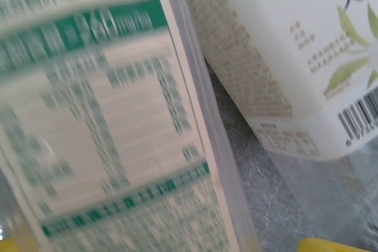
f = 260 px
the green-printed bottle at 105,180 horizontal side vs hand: left
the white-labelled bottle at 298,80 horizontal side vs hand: right
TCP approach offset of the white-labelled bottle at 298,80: 1.0 centimeters
